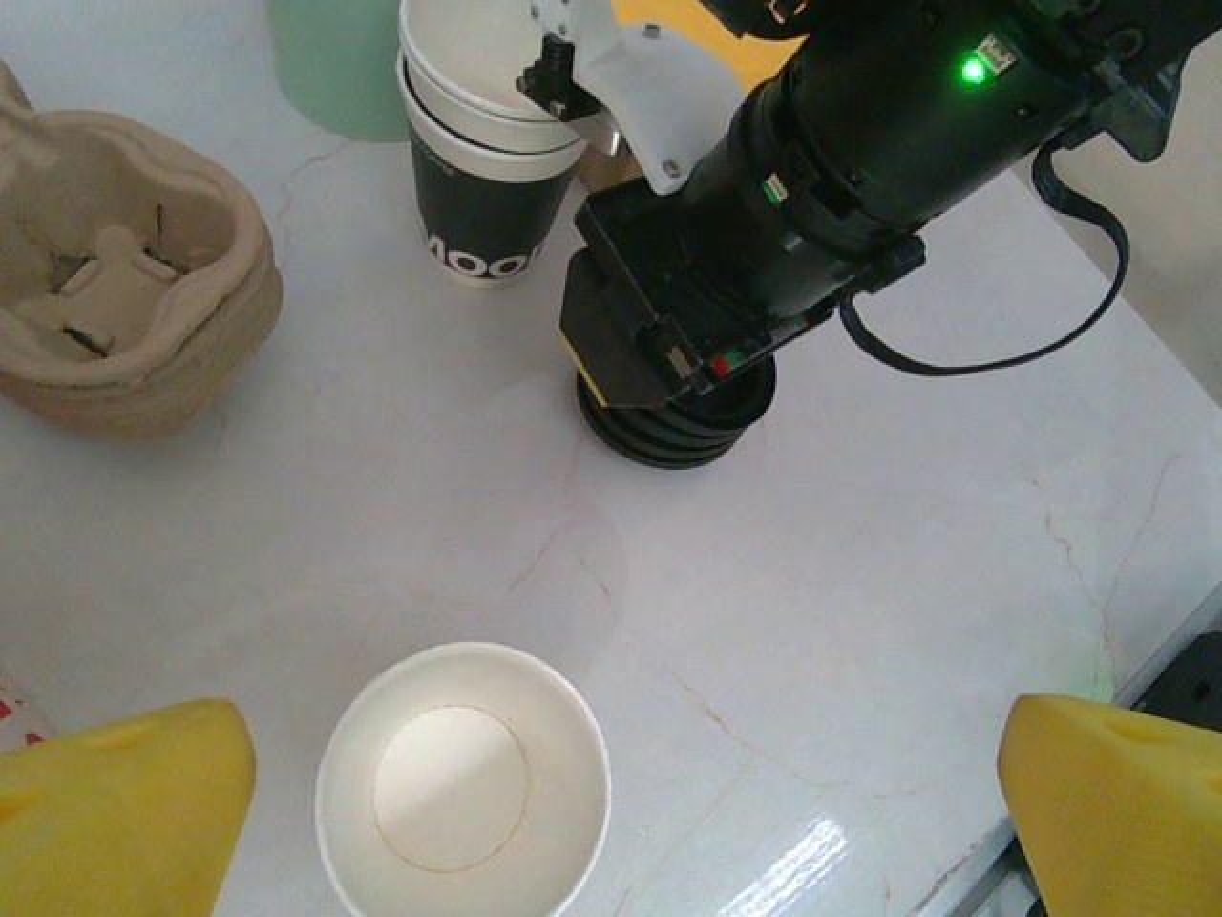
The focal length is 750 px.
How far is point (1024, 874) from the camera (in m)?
0.35
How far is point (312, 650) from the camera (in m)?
0.31
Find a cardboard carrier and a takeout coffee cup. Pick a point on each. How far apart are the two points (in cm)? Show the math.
Cardboard carrier: at (115, 285), depth: about 29.9 cm
Takeout coffee cup: at (463, 805), depth: about 30.1 cm
Gap across the image: about 25.1 cm
Depth gap = 30.1 - 29.9 = 0.2 cm
Total distance = sqrt(gap across the image^2 + depth gap^2) = sqrt(25.1^2 + 0.2^2) = 25.1 cm
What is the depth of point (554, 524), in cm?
35.7
